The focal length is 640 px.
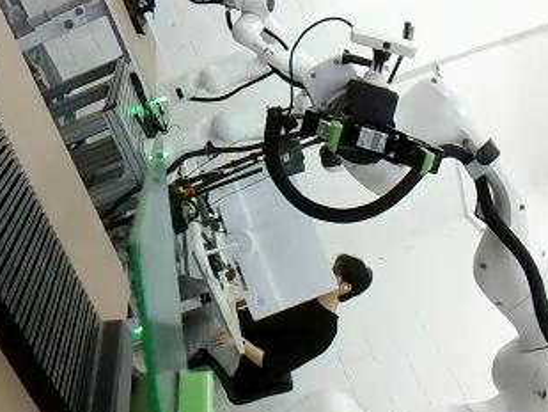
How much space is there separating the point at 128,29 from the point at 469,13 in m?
2.939

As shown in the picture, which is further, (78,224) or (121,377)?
(78,224)

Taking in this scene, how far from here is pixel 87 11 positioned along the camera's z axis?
6.993ft

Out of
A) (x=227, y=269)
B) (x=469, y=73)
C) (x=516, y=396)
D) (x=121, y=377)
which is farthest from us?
(x=469, y=73)

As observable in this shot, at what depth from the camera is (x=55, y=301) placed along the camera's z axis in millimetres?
555

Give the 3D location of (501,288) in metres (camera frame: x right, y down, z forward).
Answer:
(0.319, 0.110, 0.855)

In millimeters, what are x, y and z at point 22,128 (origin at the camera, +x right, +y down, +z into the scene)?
(-279, -89, 676)

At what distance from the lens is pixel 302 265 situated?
2652mm

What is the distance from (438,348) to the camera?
408.0 cm

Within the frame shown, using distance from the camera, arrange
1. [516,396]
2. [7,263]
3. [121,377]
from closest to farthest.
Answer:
1. [7,263]
2. [121,377]
3. [516,396]

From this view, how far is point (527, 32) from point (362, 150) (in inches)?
170.80

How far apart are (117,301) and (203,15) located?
3.431m

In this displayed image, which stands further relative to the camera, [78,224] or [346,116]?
[78,224]

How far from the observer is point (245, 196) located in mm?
2607

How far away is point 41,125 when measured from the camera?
0.749 m

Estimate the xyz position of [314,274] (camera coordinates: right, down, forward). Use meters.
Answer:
(0.173, 0.281, 2.661)

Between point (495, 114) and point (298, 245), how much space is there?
2.748 m

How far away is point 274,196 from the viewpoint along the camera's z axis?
8.610 ft

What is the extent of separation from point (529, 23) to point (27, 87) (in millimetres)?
4459

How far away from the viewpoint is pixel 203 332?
3042 millimetres

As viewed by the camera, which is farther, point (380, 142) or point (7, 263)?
point (380, 142)

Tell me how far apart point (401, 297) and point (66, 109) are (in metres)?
2.959

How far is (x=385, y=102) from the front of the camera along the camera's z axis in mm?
704
